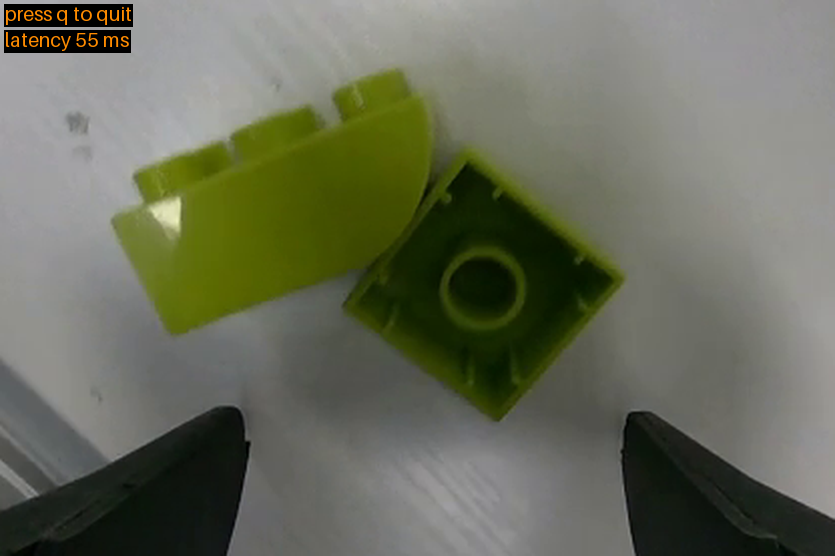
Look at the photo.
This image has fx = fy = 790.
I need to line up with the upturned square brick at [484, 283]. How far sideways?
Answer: 0.9 cm to the right
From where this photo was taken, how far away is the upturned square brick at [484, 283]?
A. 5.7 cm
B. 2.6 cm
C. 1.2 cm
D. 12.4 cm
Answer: D
